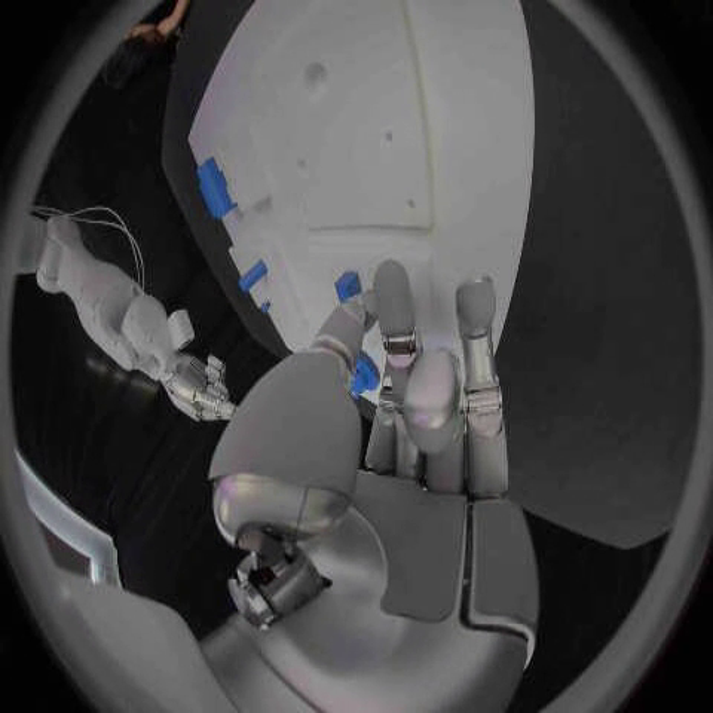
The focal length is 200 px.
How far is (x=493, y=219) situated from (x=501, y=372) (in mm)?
102

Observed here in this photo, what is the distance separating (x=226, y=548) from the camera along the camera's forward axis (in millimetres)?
522

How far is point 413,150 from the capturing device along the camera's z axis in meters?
0.077

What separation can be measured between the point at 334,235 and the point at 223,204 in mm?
149

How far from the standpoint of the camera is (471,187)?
3.06 inches

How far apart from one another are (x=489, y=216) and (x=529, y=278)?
0.126 feet

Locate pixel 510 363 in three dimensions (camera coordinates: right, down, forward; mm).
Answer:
(114, 3, 131)

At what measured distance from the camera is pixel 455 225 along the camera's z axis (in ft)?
0.312

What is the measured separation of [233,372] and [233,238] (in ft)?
3.189

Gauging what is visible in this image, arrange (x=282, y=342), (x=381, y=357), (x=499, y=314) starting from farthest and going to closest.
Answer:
(x=282, y=342) → (x=381, y=357) → (x=499, y=314)

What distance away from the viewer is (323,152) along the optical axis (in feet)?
0.331

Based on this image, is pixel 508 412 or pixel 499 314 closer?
pixel 499 314

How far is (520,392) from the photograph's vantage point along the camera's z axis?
0.139 meters

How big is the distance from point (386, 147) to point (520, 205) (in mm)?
70

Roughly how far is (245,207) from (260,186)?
0.021m

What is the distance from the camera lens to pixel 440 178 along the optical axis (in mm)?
84

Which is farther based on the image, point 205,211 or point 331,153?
point 205,211

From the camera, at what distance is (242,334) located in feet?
3.946

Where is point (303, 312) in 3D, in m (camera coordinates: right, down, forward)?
(-0.078, -0.050, 0.266)

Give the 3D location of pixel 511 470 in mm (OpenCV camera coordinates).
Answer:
(203, 122, 214)

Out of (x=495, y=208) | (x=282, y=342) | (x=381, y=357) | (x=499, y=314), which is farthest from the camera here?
(x=282, y=342)

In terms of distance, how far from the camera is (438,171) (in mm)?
82
